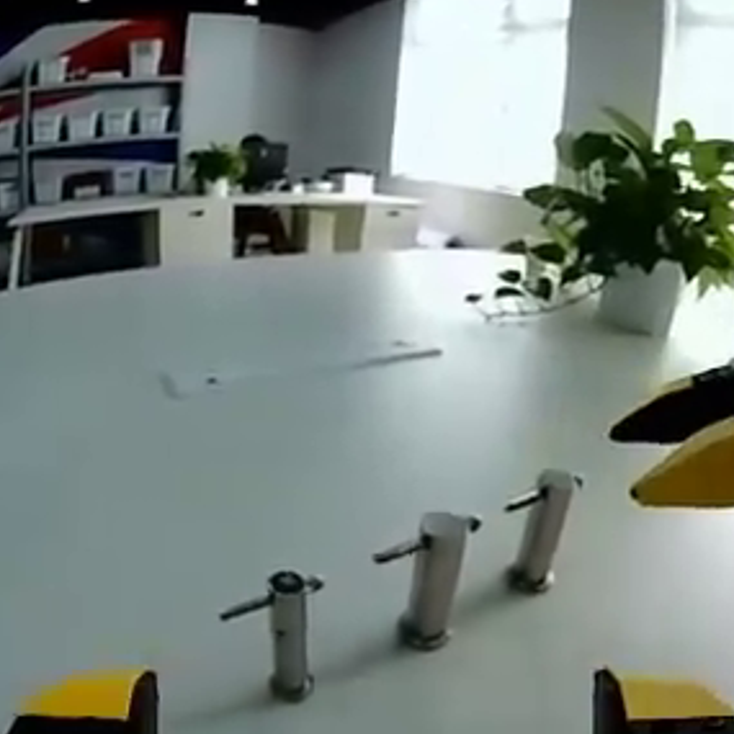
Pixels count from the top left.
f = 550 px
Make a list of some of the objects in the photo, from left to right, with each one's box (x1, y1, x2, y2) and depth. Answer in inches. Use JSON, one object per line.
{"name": "white desk", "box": [8, 191, 422, 288], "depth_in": 104.7}
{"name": "white storage bin", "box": [31, 111, 62, 144], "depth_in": 148.5}
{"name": "white storage bin", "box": [100, 108, 134, 139], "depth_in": 162.4}
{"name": "white storage bin", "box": [113, 167, 142, 196], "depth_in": 173.0}
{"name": "white storage bin", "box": [129, 39, 162, 77], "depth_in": 156.8}
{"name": "white storage bin", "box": [142, 165, 175, 196], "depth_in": 178.2}
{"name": "green potted plant", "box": [188, 144, 245, 196], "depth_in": 120.0}
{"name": "silver metal cylinder", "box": [373, 513, 482, 649], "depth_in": 8.5}
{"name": "silver metal cylinder", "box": [507, 469, 582, 595], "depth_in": 10.0}

